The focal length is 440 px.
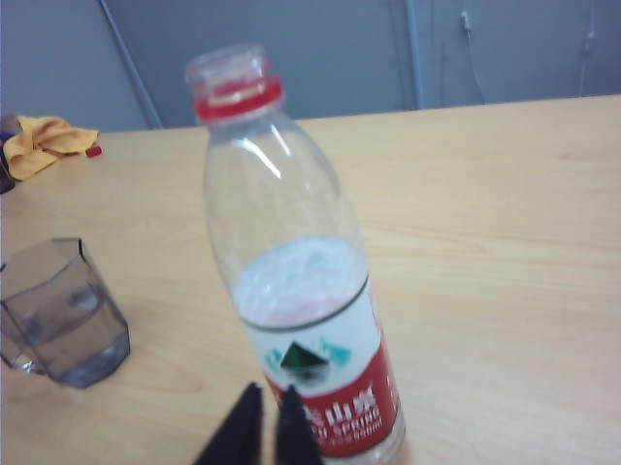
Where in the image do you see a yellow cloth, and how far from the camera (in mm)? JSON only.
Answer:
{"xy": [45, 139], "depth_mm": 966}

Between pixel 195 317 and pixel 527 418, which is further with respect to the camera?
pixel 195 317

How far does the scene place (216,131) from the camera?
0.152 m

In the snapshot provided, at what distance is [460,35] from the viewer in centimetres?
169.0

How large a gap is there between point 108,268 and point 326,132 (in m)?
0.407

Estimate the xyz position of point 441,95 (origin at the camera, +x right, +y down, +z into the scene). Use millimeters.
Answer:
(521, -567, 1848)

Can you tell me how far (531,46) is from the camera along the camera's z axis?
5.260 feet

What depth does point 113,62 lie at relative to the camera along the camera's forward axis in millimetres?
2397

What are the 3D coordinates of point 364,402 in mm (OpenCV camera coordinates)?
(22, 78, 201)

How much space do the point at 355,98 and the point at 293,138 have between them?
1.959 meters

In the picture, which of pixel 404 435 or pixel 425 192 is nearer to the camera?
pixel 404 435

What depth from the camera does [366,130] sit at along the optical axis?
0.708m

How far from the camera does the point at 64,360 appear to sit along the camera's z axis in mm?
337

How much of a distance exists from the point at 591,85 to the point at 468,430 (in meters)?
1.724

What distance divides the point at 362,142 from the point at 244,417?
0.615 metres

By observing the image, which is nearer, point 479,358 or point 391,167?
point 479,358

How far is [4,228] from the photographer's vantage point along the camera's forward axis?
2.344 ft

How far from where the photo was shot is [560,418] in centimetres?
24.7
